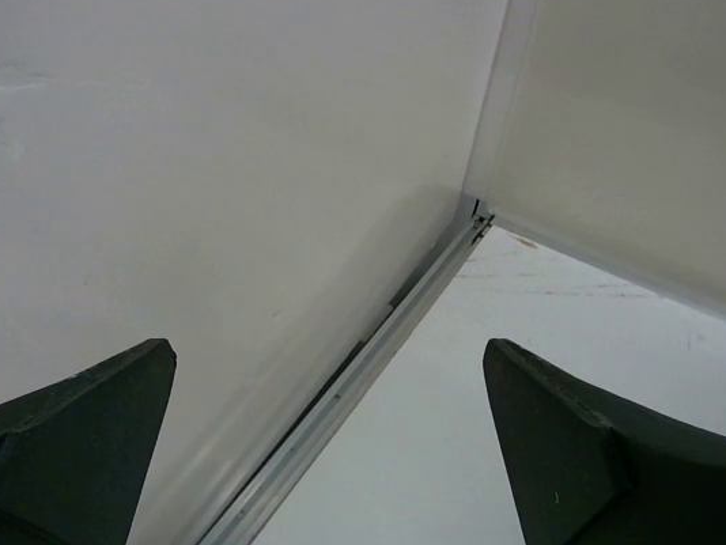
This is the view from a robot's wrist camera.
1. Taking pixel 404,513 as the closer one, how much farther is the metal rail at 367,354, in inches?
7.3 inches
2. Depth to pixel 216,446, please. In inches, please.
19.0 inches
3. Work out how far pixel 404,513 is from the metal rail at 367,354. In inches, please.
8.9 inches
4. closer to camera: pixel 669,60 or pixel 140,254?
Pixel 140,254
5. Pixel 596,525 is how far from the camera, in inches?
3.4 inches
